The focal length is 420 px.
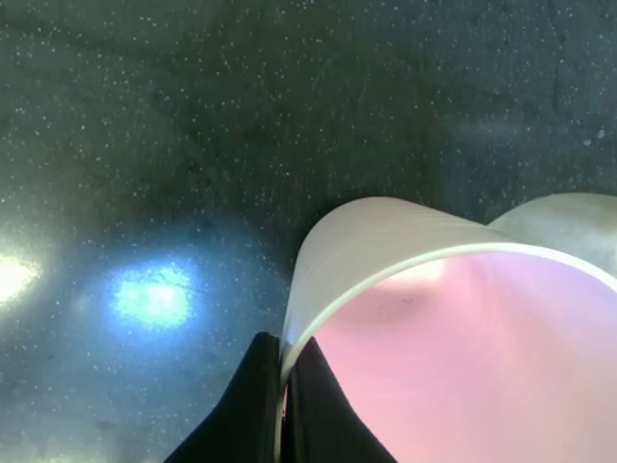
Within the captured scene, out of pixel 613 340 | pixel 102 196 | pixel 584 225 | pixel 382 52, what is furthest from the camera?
pixel 584 225

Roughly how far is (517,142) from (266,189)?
109 millimetres

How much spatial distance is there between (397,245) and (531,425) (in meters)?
0.075

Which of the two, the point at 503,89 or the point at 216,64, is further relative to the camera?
the point at 503,89

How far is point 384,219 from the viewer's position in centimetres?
13.8

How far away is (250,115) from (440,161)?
0.079m

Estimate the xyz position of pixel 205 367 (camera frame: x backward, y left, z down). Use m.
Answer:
(-0.161, 0.041, 0.054)

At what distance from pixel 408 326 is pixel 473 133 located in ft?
0.266

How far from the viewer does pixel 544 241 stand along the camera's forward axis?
0.645 feet

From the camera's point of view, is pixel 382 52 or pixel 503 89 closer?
pixel 382 52

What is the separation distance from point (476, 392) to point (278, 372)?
9.0 centimetres

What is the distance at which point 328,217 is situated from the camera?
157mm

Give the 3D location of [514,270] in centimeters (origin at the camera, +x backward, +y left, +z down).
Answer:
(-13.9, -6.5, 1.2)

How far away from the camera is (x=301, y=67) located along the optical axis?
14.2cm

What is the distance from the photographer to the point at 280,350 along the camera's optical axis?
0.297ft

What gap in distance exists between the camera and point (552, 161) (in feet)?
0.629

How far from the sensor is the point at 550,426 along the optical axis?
0.125 m

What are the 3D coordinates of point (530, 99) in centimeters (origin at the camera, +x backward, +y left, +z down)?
(-17.9, -8.9, -5.3)

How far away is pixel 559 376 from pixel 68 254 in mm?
155

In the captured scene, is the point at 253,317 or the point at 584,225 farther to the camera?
the point at 584,225

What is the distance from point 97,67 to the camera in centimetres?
11.9

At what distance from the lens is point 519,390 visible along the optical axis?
0.135m

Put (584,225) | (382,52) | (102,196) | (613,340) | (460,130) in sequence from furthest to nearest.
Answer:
(584,225), (460,130), (382,52), (102,196), (613,340)
